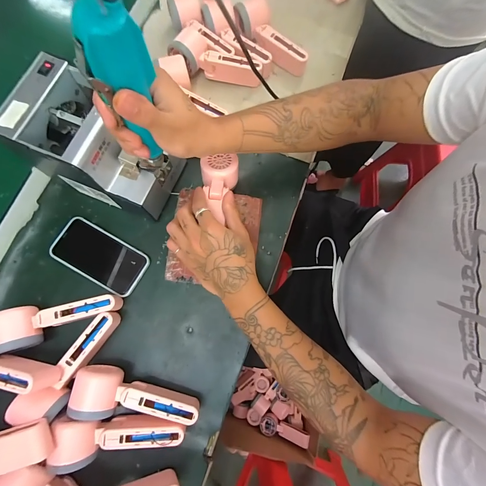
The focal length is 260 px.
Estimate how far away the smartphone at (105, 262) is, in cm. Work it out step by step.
Edge pixels: (59, 233), (140, 280)
True span across the line of sight ~ 15.0 cm
Apparent span = sqrt((140 - 59)**2 + (280 - 233)**2) = 94 px
Distance = focal length * true span / apparent span = 260 * 15.0 / 94 = 41.5 cm
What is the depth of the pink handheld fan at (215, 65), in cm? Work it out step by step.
Edge pixels: (183, 28), (256, 87)
True span across the line of sight ~ 17.2 cm
Apparent span = sqrt((256 - 183)**2 + (87 - 28)**2) = 94 px
Distance = focal length * true span / apparent span = 260 * 17.2 / 94 = 47.6 cm
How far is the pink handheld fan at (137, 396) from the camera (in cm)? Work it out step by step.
Edge pixels: (69, 395), (199, 401)
True span across the line of sight ~ 17.2 cm
Apparent span = sqrt((199 - 69)**2 + (401 - 395)**2) = 130 px
Distance = focal length * true span / apparent span = 260 * 17.2 / 130 = 34.4 cm
